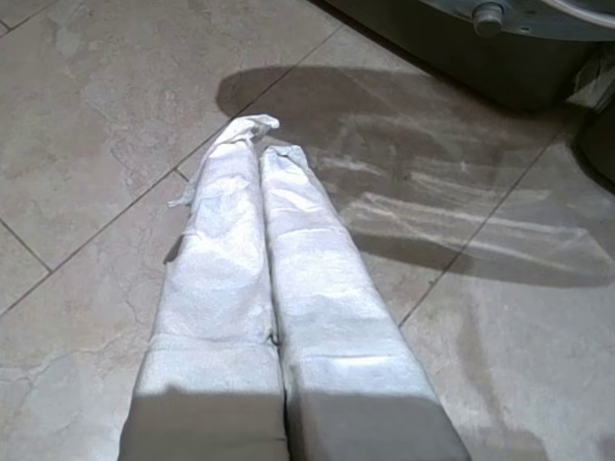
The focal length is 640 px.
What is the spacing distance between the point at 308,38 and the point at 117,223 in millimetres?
414

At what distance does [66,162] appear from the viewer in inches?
31.50

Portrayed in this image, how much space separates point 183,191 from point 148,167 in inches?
2.30

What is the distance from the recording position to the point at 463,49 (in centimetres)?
91.6

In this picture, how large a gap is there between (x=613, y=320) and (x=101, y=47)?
0.76 meters

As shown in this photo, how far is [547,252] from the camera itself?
2.889 ft

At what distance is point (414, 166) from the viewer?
0.90m

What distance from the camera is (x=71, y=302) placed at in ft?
2.37

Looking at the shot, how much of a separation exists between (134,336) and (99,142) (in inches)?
10.61

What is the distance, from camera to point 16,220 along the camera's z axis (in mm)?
752

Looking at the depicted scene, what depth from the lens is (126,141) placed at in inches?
32.75

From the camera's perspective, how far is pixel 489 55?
90.0 cm

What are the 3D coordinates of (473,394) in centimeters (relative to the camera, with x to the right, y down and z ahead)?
(18.1, 18.3, 77.6)

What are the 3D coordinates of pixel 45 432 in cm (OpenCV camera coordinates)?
(-27.5, 21.5, 65.8)

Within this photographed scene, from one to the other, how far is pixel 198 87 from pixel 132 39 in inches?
5.11

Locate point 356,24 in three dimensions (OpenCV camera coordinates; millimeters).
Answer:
(73, -316, 1002)

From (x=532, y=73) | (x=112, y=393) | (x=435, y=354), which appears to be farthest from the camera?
(x=532, y=73)

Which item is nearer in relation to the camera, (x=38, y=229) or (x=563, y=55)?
(x=38, y=229)

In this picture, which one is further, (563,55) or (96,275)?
(563,55)

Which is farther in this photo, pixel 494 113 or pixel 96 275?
pixel 494 113

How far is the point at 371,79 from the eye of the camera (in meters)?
0.96

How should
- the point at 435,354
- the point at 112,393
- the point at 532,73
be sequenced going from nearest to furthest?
the point at 112,393
the point at 435,354
the point at 532,73

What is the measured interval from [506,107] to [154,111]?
503mm
